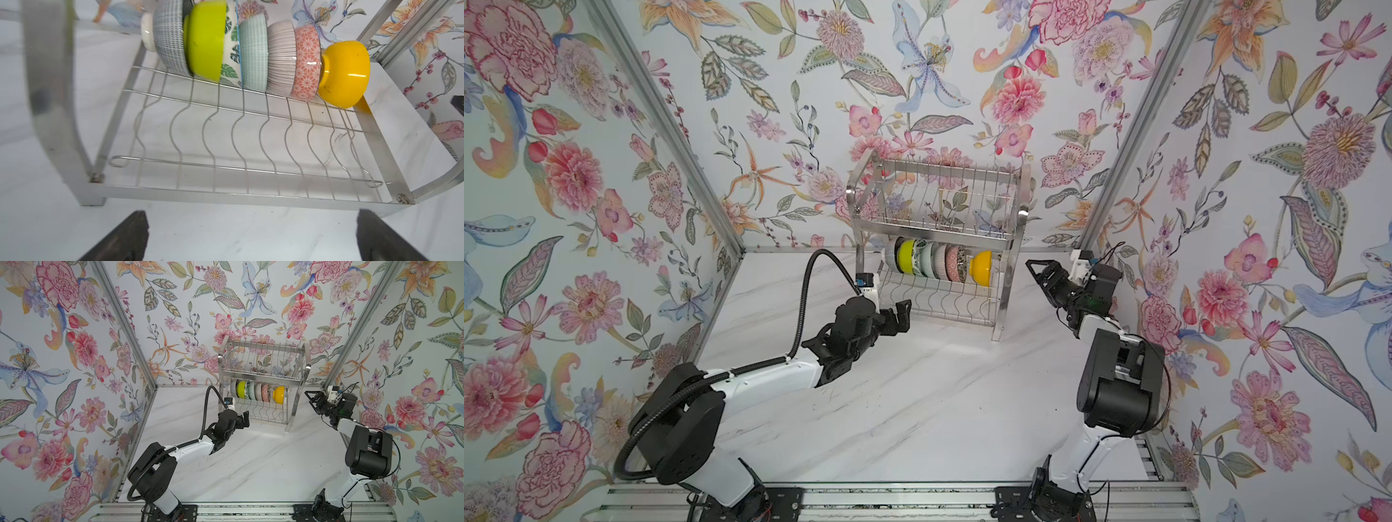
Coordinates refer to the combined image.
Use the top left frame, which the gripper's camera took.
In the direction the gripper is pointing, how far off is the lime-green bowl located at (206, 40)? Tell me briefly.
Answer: About 0.208 metres along the axis.
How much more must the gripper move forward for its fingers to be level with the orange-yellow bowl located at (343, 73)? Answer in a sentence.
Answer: The orange-yellow bowl located at (343, 73) is 0.255 metres ahead.
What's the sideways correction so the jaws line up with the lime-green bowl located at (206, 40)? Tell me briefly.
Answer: Should be 0.053 metres left.
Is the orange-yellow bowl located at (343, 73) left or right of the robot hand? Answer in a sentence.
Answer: I'd say right.
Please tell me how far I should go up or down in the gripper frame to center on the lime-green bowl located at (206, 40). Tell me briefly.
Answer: 0.031 metres up relative to the gripper axis.
